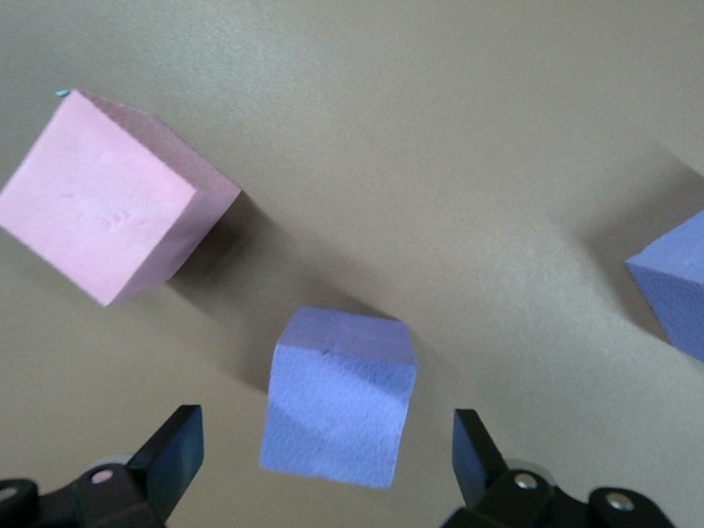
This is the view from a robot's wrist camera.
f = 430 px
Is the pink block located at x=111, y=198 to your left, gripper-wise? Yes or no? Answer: Yes.
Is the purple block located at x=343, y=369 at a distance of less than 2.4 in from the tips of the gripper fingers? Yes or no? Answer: Yes.
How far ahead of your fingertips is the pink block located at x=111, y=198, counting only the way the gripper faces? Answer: 1.0 cm.
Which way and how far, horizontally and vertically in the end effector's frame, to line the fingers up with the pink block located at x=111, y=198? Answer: Left: 8.5 cm, then up: 8.9 cm.
